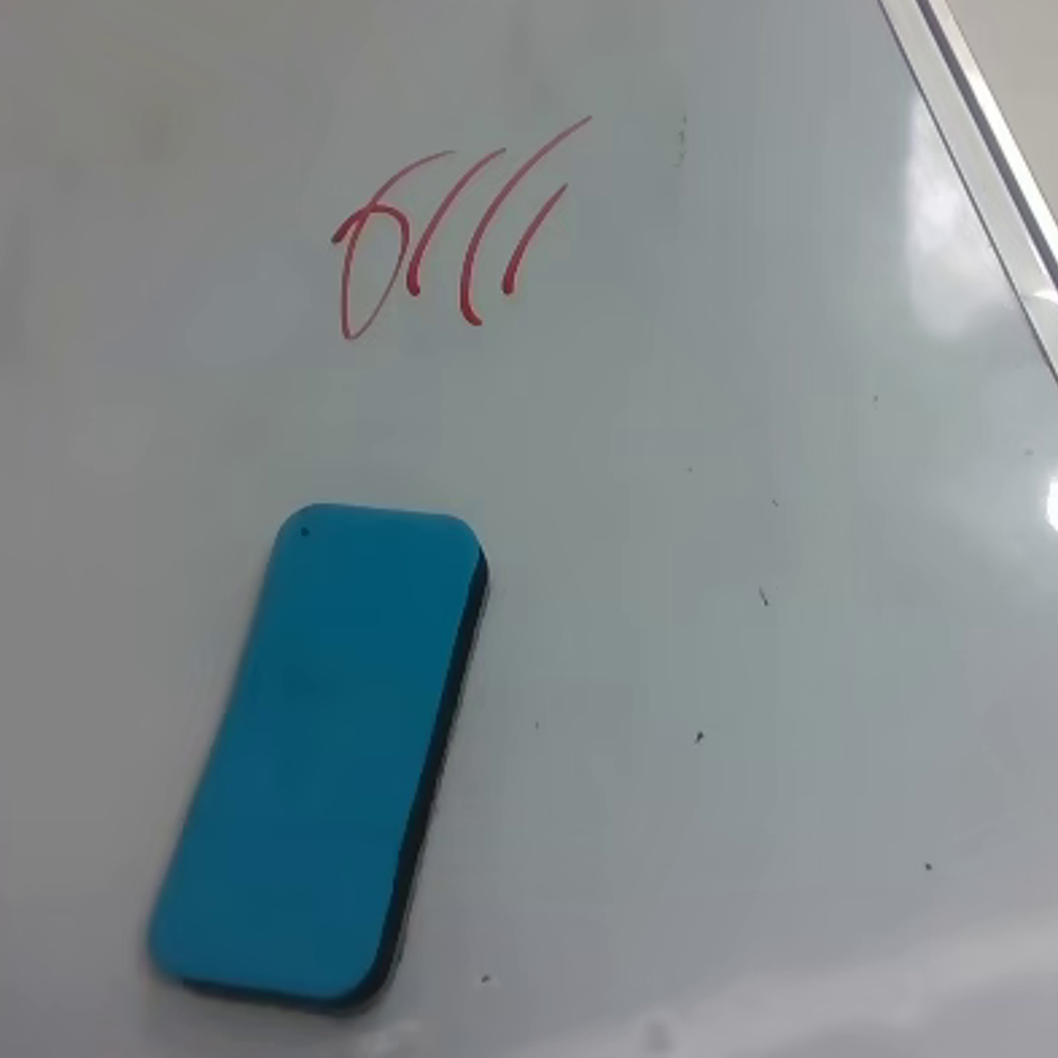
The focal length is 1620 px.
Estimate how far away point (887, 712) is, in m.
0.37
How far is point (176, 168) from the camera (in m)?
0.52
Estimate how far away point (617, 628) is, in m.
0.39
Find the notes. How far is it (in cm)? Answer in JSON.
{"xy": [456, 238], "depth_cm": 48.0}
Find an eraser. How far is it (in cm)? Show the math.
Location: (324, 749)
Edge pixels: (254, 1001), (401, 511)
Size in the image = √((401 − 254)² + (1001 − 511)²) = 512 px
True size ≈ 12.1 cm
Distance = focal length × true size / size in the image = 1620 × 12.1 / 512 = 38.3 cm
